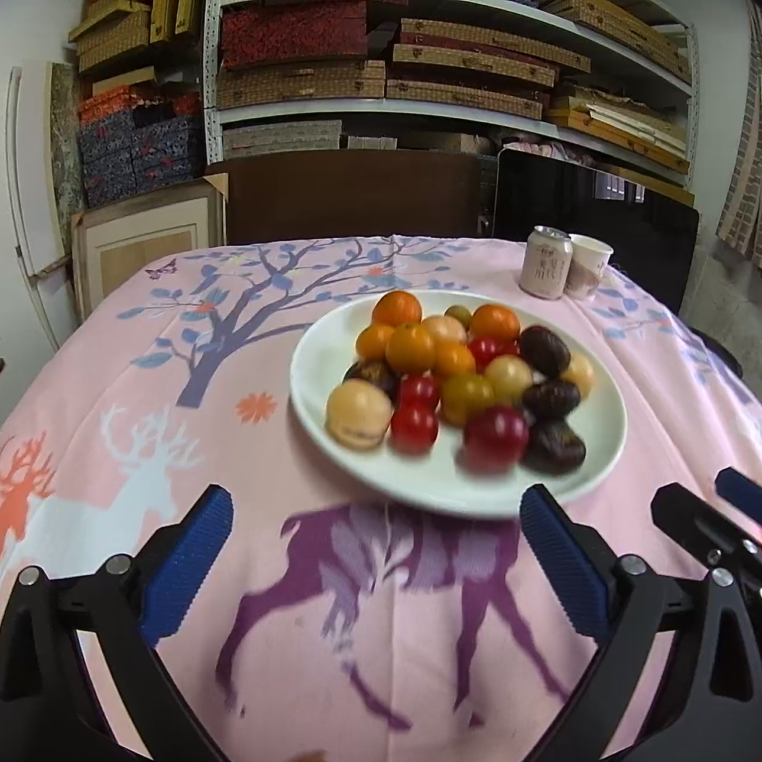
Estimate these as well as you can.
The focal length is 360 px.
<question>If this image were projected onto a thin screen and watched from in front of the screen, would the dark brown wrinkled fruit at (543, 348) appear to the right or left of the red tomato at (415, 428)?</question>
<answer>Right</answer>
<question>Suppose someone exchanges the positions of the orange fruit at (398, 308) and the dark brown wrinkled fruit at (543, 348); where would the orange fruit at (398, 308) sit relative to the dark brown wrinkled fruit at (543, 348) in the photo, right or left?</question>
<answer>Right</answer>
